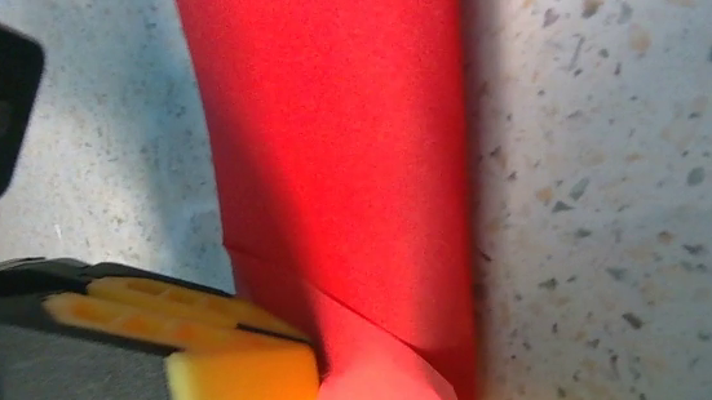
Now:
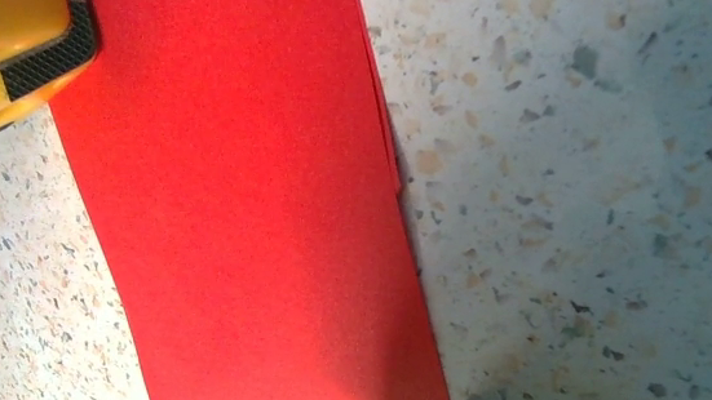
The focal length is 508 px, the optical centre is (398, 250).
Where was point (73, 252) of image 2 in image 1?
out of view
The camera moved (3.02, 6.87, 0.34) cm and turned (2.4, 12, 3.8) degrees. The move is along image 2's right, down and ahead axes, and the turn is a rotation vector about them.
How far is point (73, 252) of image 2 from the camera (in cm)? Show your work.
In image 1: out of view, so can't triangulate
Depth by eye ≈ 14.9 cm
